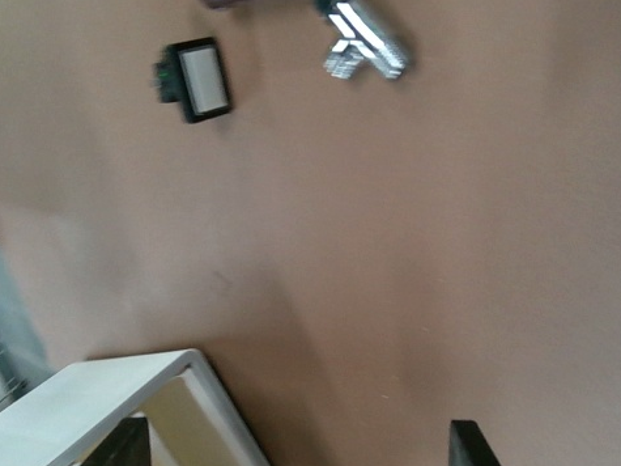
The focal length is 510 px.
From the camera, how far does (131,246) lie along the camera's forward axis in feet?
1.740

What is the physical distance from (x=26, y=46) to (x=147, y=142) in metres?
0.168

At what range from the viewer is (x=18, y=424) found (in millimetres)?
562

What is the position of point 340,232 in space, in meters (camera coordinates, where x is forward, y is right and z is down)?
(0.344, 0.021, 0.000)

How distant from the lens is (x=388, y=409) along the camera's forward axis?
1.281 ft

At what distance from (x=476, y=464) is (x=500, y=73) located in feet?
0.607

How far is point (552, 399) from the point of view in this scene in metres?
0.295

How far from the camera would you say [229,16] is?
0.326 meters

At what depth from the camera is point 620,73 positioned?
0.209 metres

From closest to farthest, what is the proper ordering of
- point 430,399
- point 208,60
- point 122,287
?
point 208,60 < point 430,399 < point 122,287

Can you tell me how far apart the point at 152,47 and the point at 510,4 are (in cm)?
26.1

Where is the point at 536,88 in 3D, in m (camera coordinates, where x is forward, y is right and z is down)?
(0.232, 0.105, -0.067)

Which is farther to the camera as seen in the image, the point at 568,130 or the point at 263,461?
the point at 263,461

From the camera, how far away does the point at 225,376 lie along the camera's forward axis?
52.9 centimetres

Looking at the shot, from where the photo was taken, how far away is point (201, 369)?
0.518 m

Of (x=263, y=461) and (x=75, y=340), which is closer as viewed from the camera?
(x=263, y=461)

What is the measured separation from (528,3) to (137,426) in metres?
0.225

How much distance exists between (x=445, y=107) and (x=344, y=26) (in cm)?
6.6

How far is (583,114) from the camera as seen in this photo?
0.224 metres

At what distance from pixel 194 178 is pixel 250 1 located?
6.07 inches

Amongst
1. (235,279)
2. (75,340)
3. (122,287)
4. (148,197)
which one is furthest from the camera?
(75,340)

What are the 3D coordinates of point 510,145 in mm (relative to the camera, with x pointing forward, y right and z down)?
(250, 100, -43)

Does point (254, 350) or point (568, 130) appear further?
point (254, 350)
